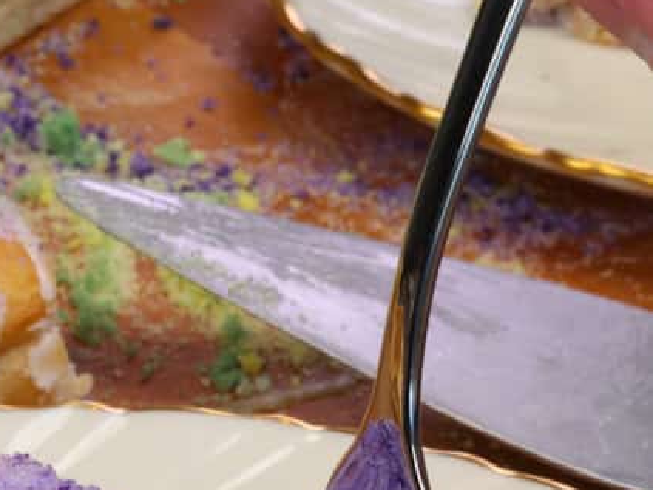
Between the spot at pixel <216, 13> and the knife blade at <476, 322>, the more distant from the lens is the spot at pixel <216, 13>.
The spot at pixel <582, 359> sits 50.6 centimeters from the camera.
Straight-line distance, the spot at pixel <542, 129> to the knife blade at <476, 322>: 7.6 centimeters.
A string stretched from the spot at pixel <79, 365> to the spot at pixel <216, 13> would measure 13.2 centimeters.
